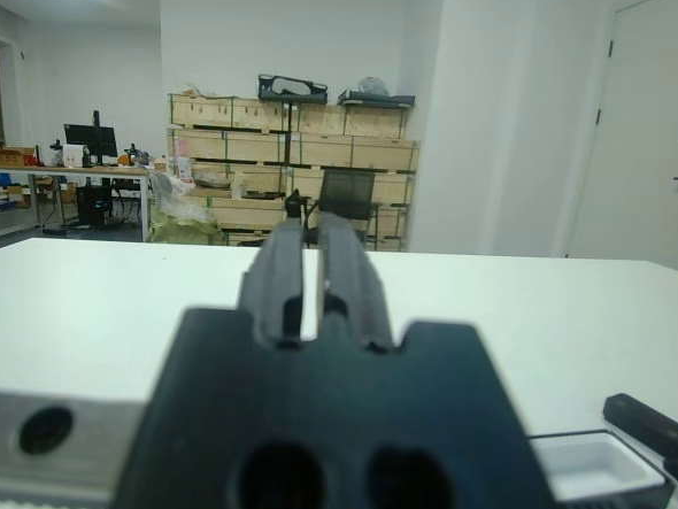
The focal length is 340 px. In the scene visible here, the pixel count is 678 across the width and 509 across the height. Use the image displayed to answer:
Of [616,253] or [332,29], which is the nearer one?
[616,253]

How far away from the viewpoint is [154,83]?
12.652 feet

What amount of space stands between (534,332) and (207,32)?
366.7cm

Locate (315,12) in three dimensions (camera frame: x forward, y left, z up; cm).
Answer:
(304.2, 21.4, 220.2)

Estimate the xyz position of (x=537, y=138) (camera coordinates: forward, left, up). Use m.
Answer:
(2.591, -1.442, 0.849)

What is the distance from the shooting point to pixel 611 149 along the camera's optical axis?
2273 millimetres

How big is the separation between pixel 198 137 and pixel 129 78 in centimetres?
192.5

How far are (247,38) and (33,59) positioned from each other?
2947 millimetres

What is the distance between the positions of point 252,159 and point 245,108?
436 millimetres

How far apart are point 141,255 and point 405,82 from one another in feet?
10.115

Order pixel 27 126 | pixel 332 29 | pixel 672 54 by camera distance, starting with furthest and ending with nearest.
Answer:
pixel 27 126 → pixel 332 29 → pixel 672 54

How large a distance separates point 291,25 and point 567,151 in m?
2.527

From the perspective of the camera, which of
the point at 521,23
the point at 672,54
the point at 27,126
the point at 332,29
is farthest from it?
the point at 27,126

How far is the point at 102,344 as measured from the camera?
31.5cm

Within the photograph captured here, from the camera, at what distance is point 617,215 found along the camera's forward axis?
2.201 metres

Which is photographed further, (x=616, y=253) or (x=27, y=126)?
(x=27, y=126)

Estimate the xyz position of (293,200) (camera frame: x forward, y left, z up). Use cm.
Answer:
(271.4, 36.8, 43.7)

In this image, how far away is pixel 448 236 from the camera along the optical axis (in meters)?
2.829

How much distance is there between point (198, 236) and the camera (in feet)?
7.691

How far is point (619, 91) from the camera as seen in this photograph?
2.226 m

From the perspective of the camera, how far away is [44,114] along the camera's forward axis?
151.69 inches

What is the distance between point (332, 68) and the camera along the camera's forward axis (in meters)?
3.169

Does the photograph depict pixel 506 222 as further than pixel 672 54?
Yes
